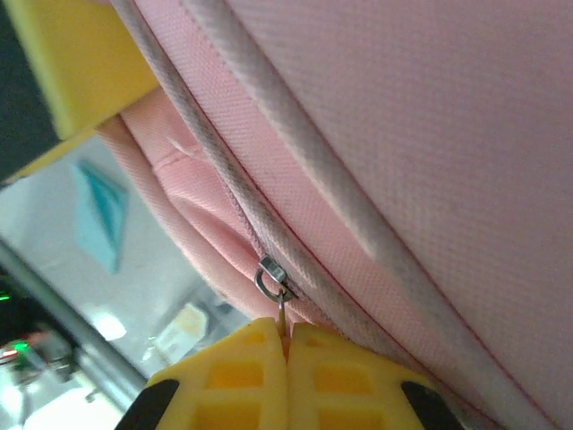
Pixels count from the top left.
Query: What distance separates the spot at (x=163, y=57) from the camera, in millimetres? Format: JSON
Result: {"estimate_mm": 77}
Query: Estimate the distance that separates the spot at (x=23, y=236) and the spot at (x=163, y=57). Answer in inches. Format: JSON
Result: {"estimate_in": 14.0}
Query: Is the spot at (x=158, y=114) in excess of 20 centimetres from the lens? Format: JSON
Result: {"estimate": false}
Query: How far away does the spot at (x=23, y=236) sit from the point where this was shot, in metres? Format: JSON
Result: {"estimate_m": 0.343}
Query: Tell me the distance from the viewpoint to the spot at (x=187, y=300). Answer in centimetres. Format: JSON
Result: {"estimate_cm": 22.0}
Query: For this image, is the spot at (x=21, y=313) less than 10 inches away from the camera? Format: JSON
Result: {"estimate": false}
